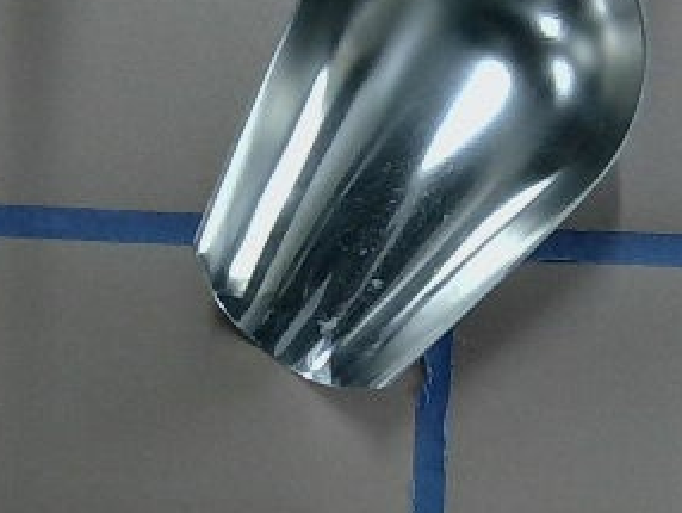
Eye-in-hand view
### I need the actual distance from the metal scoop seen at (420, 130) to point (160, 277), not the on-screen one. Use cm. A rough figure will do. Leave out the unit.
9

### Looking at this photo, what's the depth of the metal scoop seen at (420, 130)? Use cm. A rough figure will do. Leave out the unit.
32

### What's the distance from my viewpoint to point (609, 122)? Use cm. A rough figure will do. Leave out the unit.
31

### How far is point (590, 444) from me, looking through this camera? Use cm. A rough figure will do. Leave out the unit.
33

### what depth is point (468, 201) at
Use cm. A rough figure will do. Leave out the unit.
32

